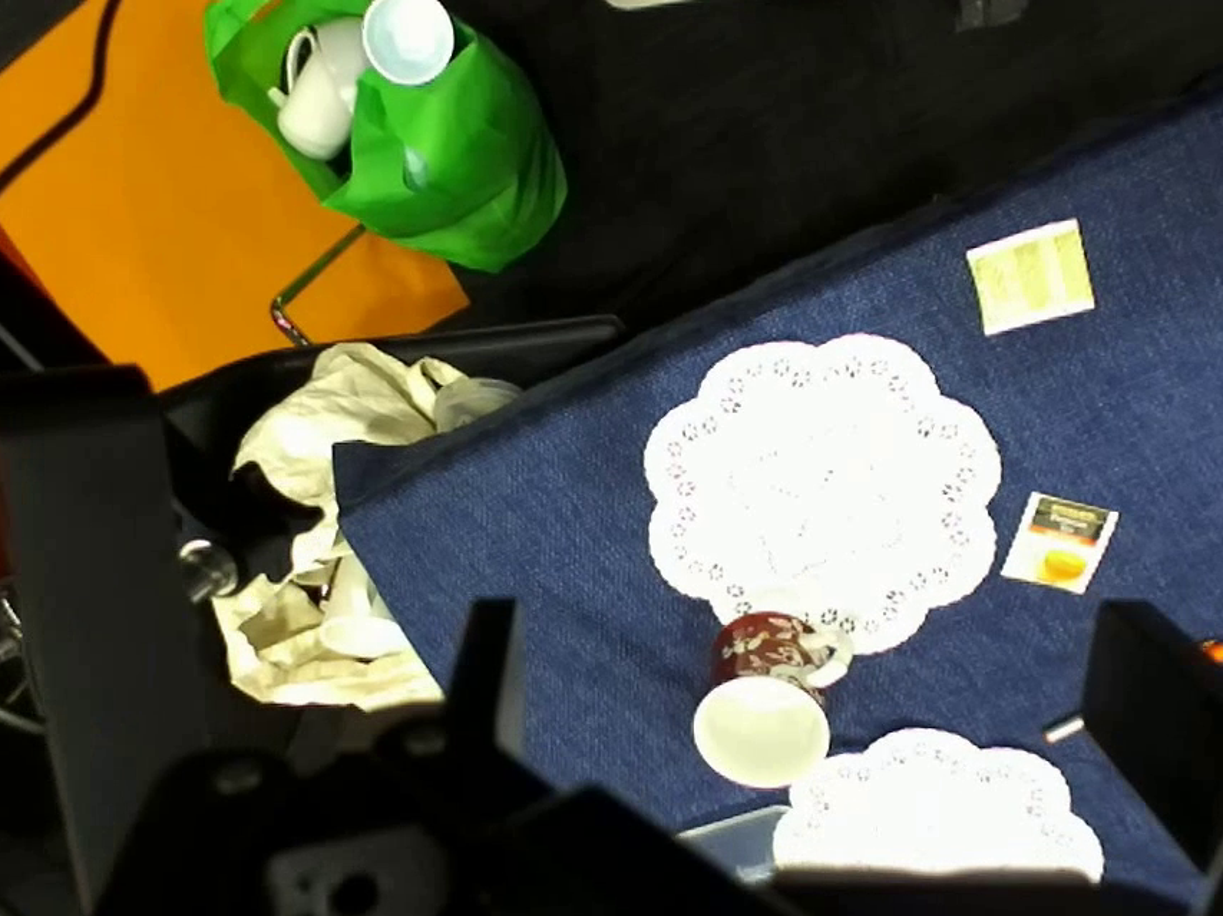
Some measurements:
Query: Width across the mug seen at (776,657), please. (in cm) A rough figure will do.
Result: 8cm.
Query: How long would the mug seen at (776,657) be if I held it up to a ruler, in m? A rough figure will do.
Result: 0.12m.
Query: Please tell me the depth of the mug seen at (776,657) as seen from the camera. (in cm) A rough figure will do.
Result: 74cm.
